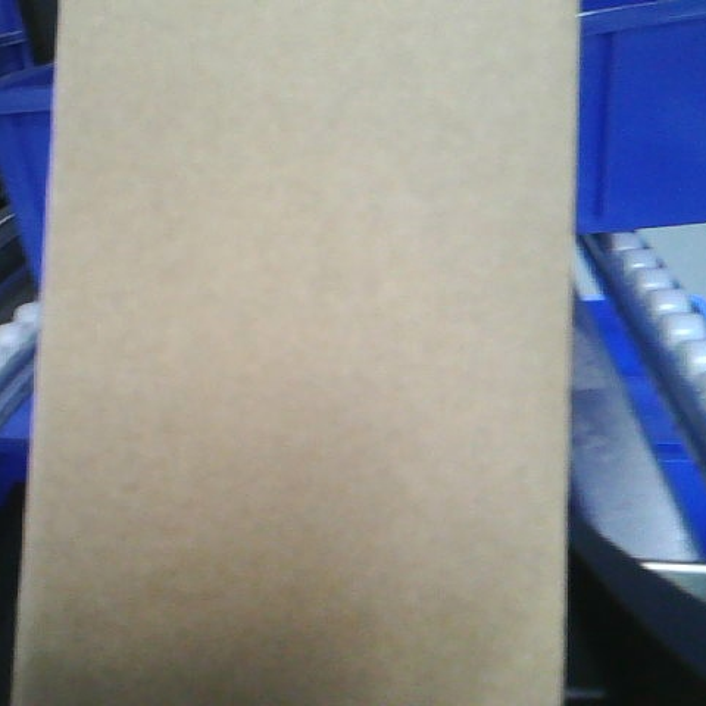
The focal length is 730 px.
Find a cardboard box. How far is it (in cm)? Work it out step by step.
Position in the image: (302, 368)
Edges: (40, 347), (570, 359)
Span in the image = sqrt((570 - 40)^2 + (359 - 347)^2) = 530 px
Real span: about 5.8 cm
Distance = focal length * real span / span in the image = 730 * 5.8 / 530 = 8.0 cm
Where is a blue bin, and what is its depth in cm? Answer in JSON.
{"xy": [656, 118], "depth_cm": 52.7}
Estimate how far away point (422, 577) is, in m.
0.08
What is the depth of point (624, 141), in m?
0.54
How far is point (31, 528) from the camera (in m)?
0.08
